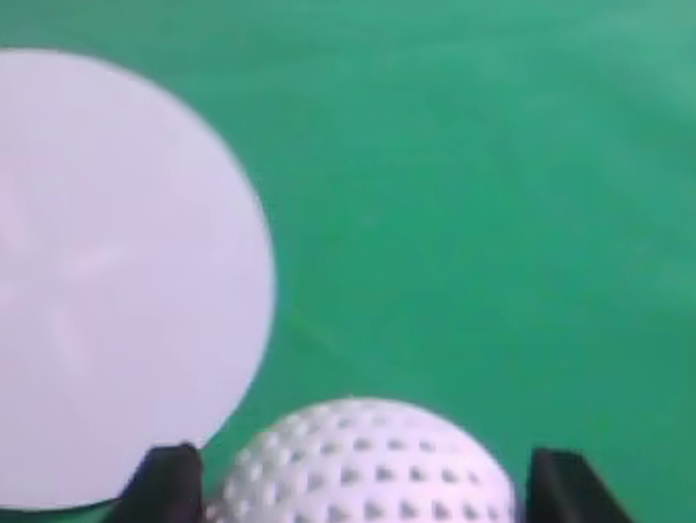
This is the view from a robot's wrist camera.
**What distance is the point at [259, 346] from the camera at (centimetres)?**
Close to 26.5 cm.

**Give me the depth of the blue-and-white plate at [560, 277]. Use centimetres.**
No blue-and-white plate in view, so I can't say.

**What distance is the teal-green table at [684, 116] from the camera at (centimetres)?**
It's roughly 26.5 cm from the lens.

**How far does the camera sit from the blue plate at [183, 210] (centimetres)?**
There isn't a blue plate in this view.

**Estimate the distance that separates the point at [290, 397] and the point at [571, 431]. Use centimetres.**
Straight line: 7.4 cm.

